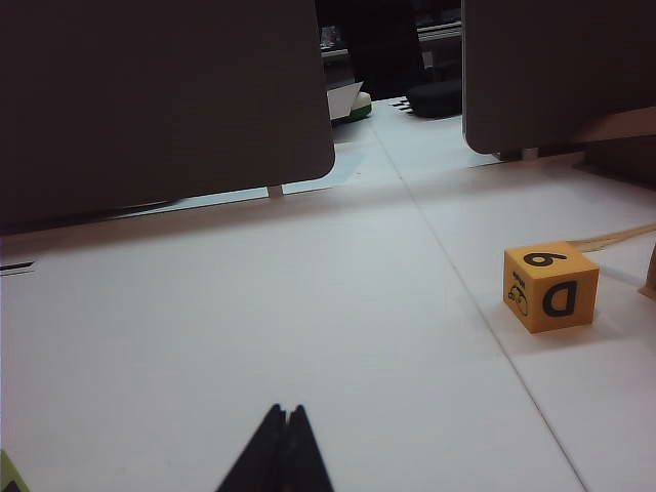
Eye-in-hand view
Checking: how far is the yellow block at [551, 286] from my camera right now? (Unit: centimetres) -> 35.5cm
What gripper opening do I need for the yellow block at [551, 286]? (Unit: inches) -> 3.0in
